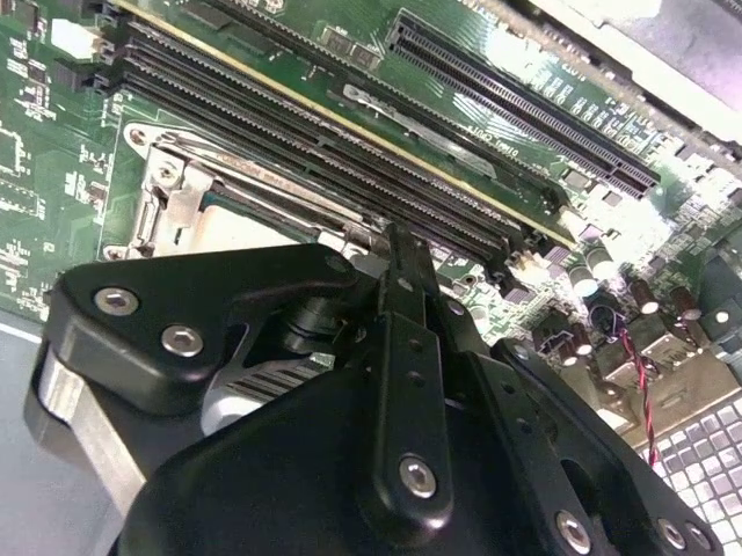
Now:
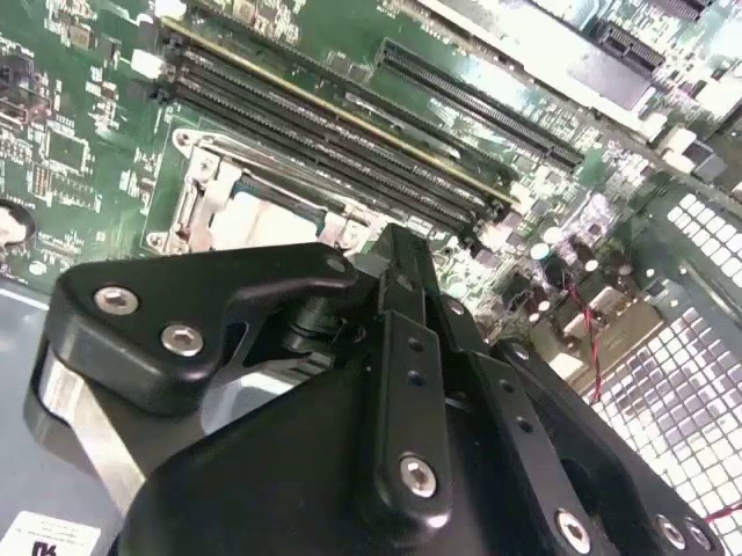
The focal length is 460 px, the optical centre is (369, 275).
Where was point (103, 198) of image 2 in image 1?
[47, 204]
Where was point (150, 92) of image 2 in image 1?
[83, 76]
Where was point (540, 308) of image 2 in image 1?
[580, 352]
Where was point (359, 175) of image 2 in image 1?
[362, 188]
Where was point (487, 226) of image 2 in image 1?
[524, 260]
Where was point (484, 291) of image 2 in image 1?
[510, 325]
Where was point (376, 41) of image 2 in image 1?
[389, 12]
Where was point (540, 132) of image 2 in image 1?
[603, 143]
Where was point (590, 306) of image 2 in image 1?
[642, 354]
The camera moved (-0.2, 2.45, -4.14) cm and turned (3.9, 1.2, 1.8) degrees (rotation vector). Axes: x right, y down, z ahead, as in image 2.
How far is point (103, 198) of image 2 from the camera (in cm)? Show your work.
Match in image 1: (47, 204)
Lens distortion: small
Without the rotation = (47, 204) rotated by (-3.9, -1.2, -1.8) degrees = (33, 245)
Shift in x = 33 − 103 = -70 px
Pixels from centre = 33 − 369 = -336 px
Depth = (focal length × move right − pixels from centre × move ahead) ÷ shift = (460 × (-0.2) − (-336) × (-4.14)) ÷ (-70) = (-92 − 1391.04) ÷ (-70) = -1483.04 ÷ (-70) = 21.2 cm
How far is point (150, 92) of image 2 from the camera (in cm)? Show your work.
Match in image 1: (83, 76)
Lens distortion: small
Without the rotation = (83, 76) rotated by (-3.9, -1.2, -1.8) degrees = (72, 119)
Shift in x = 72 − 150 = -78 px
Pixels from centre = 72 − 369 = -297 px
Depth = (focal length × move right − pixels from centre × move ahead) ÷ shift = (460 × (-0.2) − (-297) × (-4.14)) ÷ (-78) = (-92 − 1229.58) ÷ (-78) = -1321.58 ÷ (-78) = 16.9 cm
